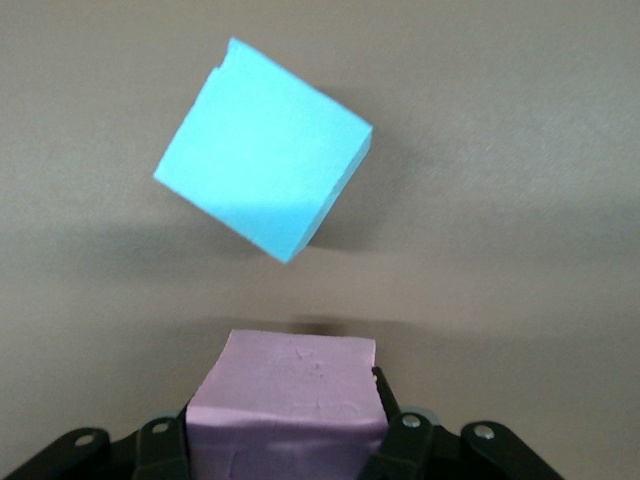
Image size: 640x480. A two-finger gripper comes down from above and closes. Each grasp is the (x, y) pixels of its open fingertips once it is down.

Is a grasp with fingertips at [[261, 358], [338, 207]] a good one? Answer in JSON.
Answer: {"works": false, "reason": "finger_hits_object"}

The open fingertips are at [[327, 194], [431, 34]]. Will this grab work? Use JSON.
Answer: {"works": false, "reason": "finger_hits_object"}

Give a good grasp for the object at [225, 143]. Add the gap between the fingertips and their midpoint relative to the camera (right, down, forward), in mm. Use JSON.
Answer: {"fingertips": [[245, 244], [319, 81]], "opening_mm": 78, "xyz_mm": [-18, -34, 169]}

